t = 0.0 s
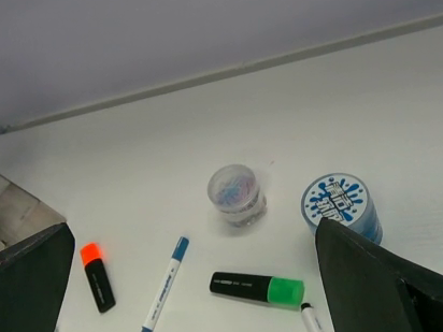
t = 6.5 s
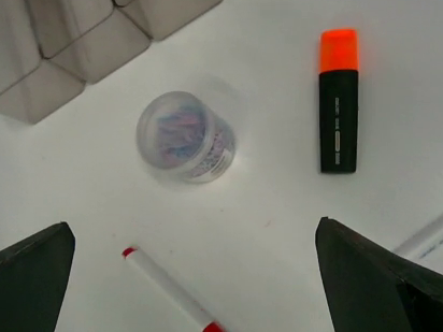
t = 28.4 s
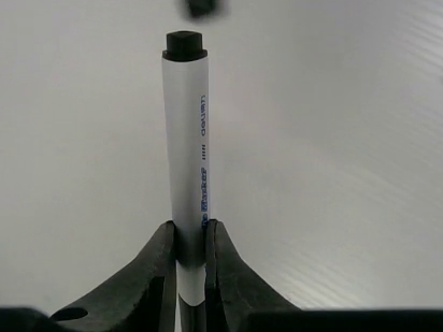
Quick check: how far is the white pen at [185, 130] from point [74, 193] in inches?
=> approximately 8.5 inches
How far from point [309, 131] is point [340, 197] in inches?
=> approximately 1.7 inches
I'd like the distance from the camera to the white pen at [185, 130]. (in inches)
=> approximately 4.7 inches
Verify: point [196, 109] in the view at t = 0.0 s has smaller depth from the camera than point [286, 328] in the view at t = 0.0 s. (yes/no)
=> no
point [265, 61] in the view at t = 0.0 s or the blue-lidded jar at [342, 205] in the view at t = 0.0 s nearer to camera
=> the blue-lidded jar at [342, 205] in the view at t = 0.0 s
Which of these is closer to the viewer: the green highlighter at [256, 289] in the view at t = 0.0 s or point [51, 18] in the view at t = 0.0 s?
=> the green highlighter at [256, 289] in the view at t = 0.0 s
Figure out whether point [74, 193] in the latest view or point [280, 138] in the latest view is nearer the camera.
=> point [280, 138] in the latest view
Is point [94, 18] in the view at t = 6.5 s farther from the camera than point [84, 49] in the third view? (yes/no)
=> yes
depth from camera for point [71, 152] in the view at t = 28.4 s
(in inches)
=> approximately 12.1 inches
